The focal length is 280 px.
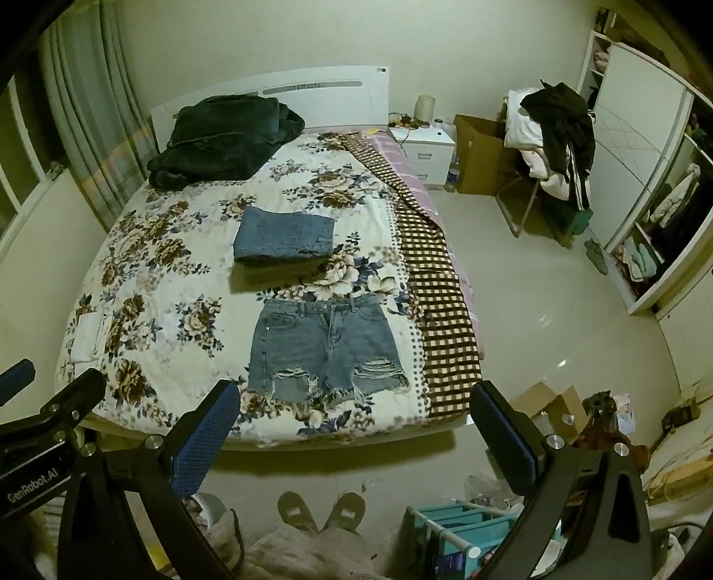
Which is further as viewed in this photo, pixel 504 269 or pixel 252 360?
pixel 504 269

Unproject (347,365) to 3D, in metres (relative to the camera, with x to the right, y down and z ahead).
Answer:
(-0.024, 0.183, 0.819)

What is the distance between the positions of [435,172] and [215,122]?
171.4cm

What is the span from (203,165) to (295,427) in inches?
58.84

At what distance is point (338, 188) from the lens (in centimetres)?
130.4

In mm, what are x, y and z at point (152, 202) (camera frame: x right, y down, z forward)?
(-1277, -643, 1288)

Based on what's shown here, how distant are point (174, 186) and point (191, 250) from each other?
66.8 cm

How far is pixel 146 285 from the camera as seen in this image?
0.952m

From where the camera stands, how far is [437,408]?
2.550ft

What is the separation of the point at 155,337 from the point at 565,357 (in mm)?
2149

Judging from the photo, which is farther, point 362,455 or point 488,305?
point 488,305

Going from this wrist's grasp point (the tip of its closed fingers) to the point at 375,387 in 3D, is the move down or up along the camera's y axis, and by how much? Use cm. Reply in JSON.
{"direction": "down", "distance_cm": 21.0}

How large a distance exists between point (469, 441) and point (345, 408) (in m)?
0.775

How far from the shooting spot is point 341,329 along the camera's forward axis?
872 millimetres

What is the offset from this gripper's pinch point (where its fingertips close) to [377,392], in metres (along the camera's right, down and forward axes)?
(0.064, 0.226, 0.666)

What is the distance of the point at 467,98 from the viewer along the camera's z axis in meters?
1.679

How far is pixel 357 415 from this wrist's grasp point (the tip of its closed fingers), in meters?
0.696

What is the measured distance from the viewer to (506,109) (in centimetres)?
154.1

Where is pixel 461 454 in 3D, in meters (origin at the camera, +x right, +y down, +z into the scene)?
(0.506, 0.714, 1.098)

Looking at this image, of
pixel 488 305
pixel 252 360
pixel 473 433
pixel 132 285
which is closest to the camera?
pixel 252 360

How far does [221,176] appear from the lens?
1.356 metres

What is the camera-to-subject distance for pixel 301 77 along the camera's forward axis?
1435mm

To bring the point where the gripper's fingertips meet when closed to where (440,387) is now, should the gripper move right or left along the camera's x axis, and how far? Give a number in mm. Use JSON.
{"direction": "right", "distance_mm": 266}

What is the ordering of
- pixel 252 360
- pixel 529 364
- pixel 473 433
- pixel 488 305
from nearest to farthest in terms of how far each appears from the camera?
pixel 252 360 < pixel 473 433 < pixel 529 364 < pixel 488 305

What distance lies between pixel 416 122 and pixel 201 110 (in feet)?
5.438

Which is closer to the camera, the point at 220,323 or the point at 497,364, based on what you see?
the point at 220,323

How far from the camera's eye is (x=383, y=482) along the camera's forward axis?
40.89 inches
